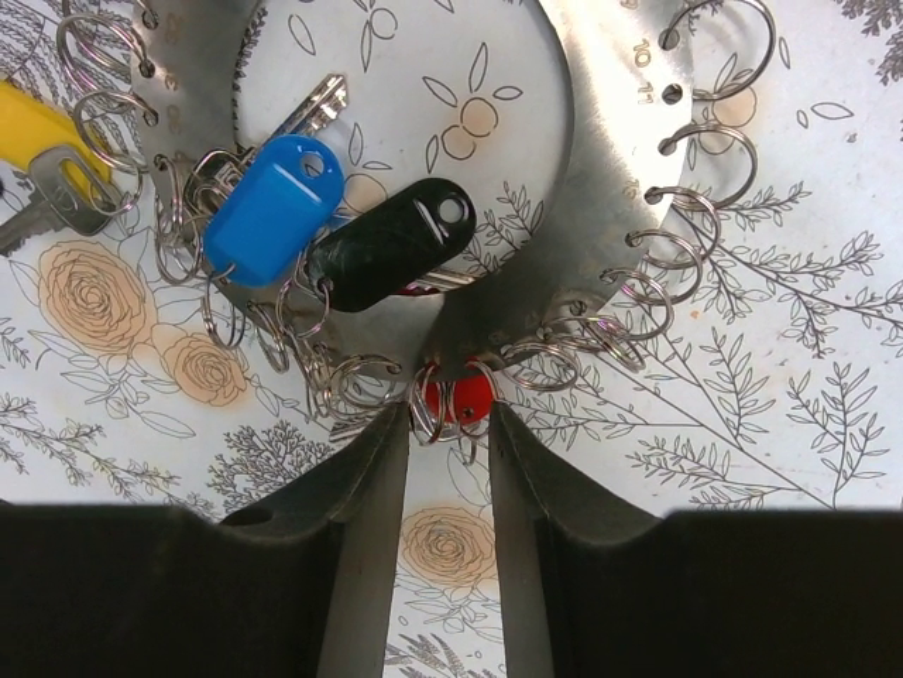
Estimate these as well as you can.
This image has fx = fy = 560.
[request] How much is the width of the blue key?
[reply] 2.2cm
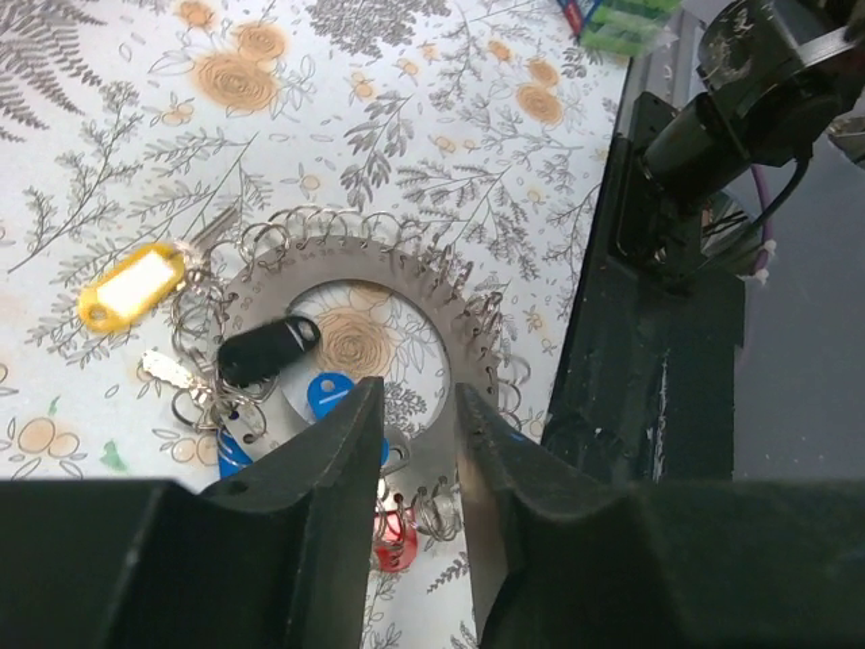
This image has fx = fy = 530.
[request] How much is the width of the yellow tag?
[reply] 2.4cm
